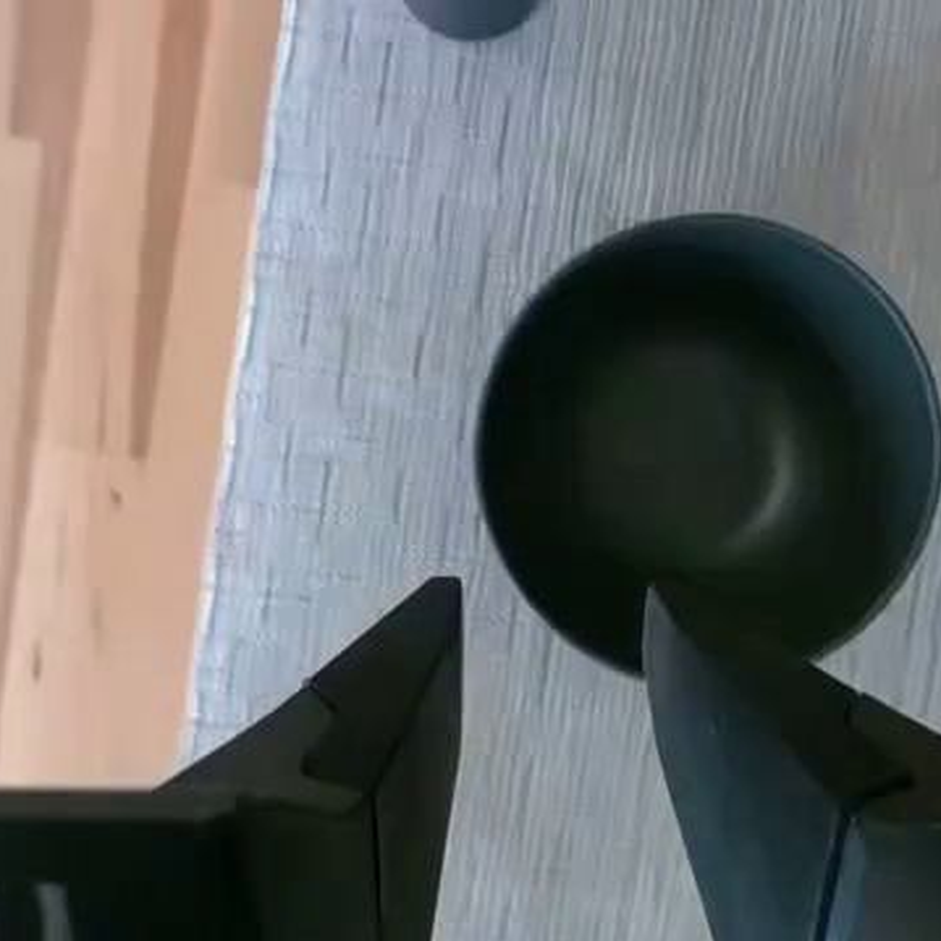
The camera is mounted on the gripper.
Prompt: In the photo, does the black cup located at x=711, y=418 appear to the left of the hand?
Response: no

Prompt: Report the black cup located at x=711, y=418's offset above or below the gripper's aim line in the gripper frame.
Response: 0.034 m down

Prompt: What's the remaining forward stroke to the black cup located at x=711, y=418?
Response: 0.221 m

